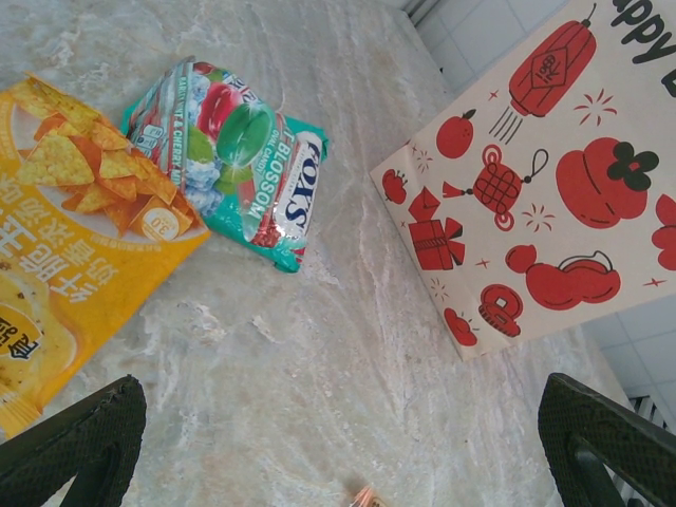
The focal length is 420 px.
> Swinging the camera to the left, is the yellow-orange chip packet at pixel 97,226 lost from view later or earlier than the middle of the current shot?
Later
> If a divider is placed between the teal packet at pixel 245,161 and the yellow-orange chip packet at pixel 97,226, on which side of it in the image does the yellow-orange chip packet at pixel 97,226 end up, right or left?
Left
